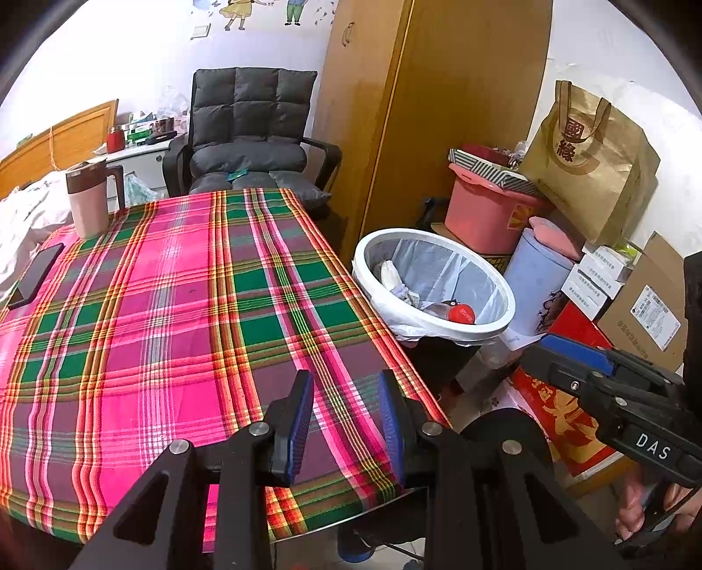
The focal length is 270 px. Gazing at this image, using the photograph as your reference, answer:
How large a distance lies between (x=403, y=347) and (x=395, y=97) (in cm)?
58.8

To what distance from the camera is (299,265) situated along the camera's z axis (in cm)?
32.0

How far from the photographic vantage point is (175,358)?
7.54 inches

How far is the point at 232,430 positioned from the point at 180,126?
1.26 metres

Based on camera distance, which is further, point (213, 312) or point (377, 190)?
point (377, 190)

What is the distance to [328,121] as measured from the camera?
88.5 cm

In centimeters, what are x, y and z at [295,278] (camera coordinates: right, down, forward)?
(-6.1, -3.3, 30.1)

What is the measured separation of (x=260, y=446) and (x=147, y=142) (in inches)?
41.36

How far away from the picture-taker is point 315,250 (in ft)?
1.15

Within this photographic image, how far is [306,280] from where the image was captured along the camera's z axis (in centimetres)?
30.2

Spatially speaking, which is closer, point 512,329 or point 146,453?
point 146,453

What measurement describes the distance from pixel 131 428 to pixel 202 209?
1.303 ft

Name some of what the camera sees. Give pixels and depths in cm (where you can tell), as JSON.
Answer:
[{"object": "dark phone", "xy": [37, 274]}, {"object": "paper bag", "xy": [588, 167]}, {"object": "pink tub", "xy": [487, 211], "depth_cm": 59.1}, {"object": "red bottle cap", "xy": [461, 314], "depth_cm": 28.4}, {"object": "pink lidded mug", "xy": [88, 197]}, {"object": "white-rimmed trash bin", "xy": [496, 290], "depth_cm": 37.7}]

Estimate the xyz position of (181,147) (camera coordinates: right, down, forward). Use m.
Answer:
(-0.528, -0.507, 0.624)

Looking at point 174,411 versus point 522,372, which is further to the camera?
point 522,372

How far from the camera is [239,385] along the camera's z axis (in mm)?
190

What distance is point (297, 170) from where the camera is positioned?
2.794ft

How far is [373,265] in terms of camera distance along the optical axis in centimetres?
43.2
